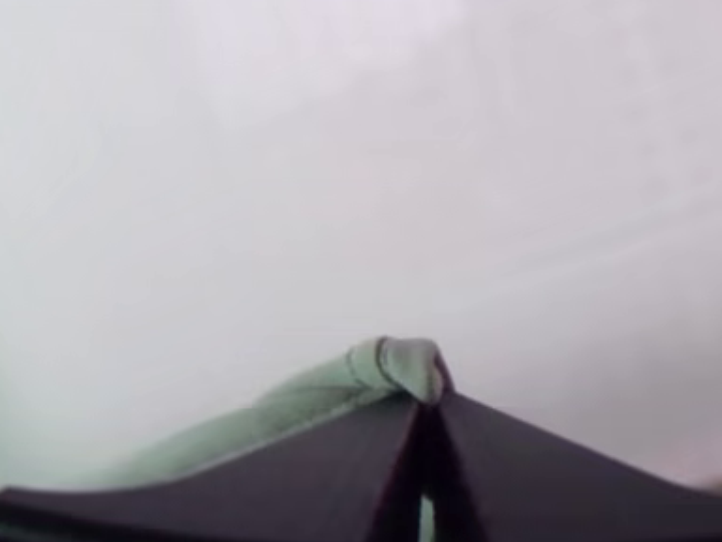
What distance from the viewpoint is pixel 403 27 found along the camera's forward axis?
48.8 cm

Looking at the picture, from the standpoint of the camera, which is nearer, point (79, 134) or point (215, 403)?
point (79, 134)

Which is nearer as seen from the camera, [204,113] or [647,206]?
[647,206]

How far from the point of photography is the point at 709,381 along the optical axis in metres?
0.519

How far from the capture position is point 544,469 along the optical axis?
0.060 metres

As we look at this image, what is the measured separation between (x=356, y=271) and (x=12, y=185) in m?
0.400

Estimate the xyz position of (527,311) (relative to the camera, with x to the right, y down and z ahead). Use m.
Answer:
(0.142, 0.035, 0.542)

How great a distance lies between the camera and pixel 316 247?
1.873 feet

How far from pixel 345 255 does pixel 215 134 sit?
15.8 cm

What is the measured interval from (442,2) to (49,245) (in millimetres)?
477

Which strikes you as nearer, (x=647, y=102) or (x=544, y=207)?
(x=647, y=102)

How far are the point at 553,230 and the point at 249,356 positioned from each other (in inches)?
12.34

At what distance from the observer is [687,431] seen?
1.772 ft

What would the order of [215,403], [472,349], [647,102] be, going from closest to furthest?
1. [647,102]
2. [472,349]
3. [215,403]

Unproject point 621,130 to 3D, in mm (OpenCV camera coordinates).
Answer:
(205, -110, 474)

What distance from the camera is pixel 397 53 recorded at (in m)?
0.497

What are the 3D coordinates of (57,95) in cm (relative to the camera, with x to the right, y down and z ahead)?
(-31.1, -17.2, 58.5)

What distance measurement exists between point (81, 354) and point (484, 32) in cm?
54.5

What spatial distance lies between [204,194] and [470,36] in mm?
276

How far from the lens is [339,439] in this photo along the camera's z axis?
0.073 metres

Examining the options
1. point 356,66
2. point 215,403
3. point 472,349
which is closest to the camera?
point 356,66

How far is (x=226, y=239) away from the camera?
0.591 metres

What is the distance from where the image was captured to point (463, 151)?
511 mm
